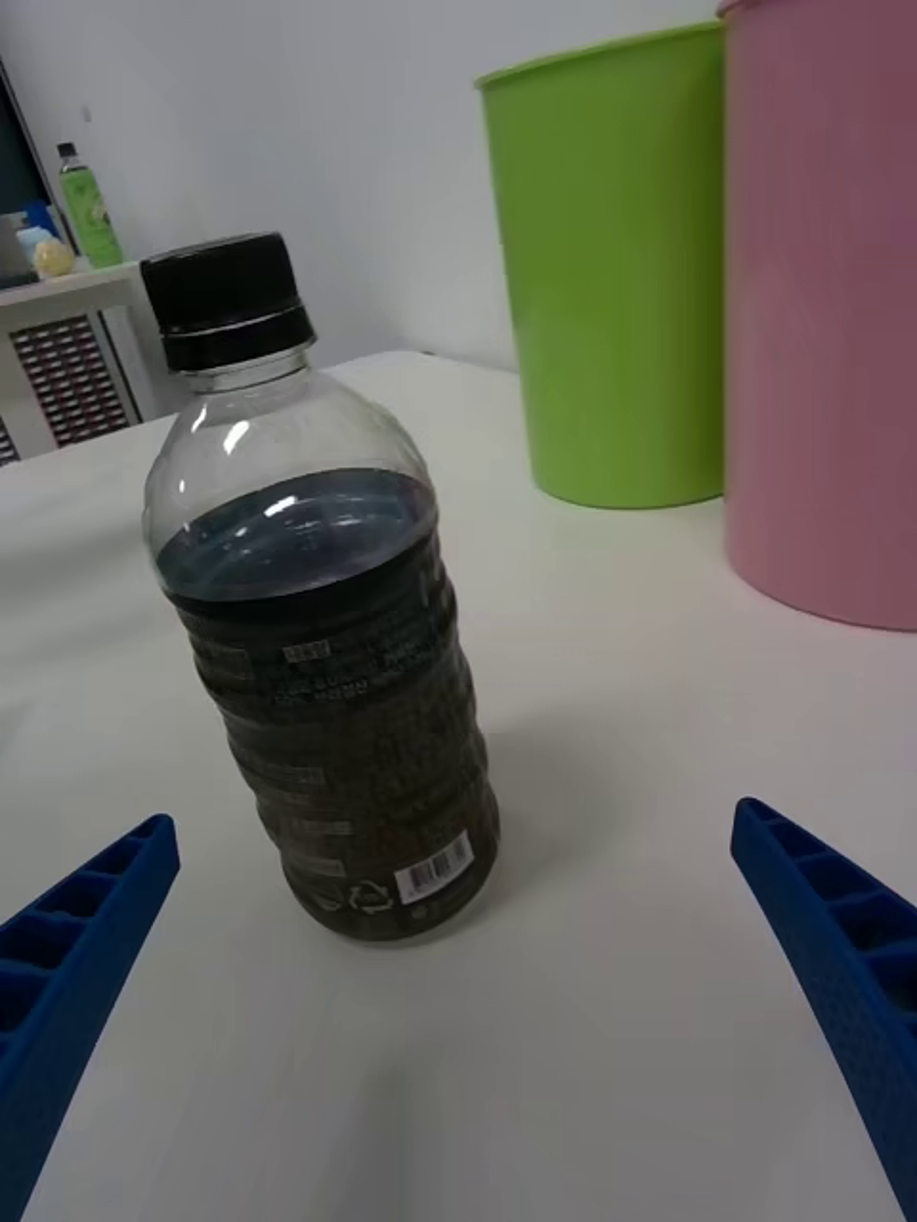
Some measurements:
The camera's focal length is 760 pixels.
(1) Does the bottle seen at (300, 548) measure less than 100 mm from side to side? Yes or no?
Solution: Yes.
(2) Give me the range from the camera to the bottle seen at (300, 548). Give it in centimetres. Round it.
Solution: 15 cm.
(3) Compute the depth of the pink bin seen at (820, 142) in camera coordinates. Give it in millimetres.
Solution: 237 mm.
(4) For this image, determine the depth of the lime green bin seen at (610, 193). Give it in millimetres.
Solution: 348 mm.
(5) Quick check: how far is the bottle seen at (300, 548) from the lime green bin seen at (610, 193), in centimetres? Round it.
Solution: 29 cm.
